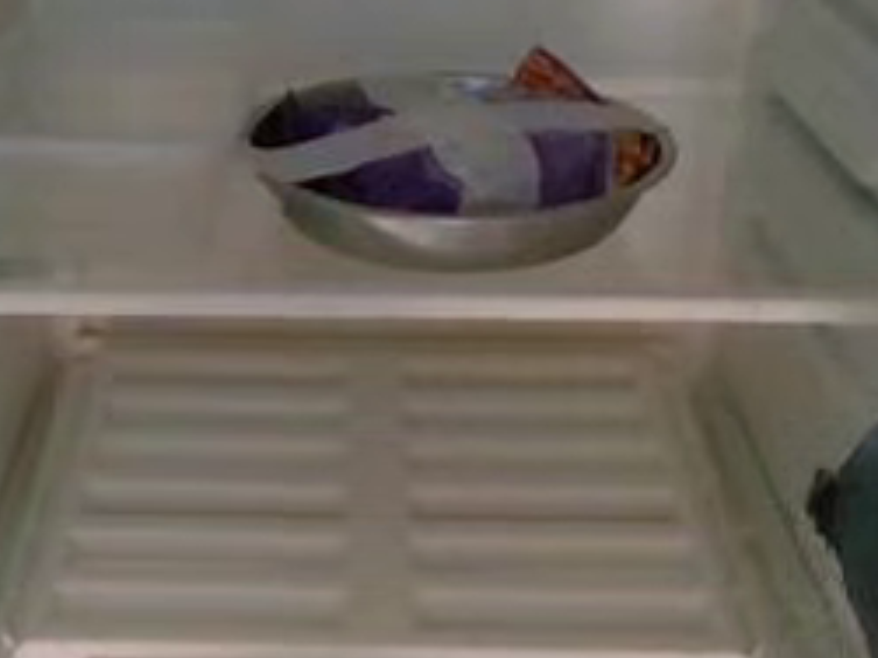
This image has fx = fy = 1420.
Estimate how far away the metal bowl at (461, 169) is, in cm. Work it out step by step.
True size ≈ 14.4 cm
Opposite edges: (278, 197), (668, 138)
Apparent size = √((668 - 278)² + (197 - 138)²) = 394 px
Depth = focal length × true size / apparent size = 1420 × 14.4 / 394 = 51.9 cm
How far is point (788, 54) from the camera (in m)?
0.65
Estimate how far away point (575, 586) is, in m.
0.60
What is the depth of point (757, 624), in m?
0.58
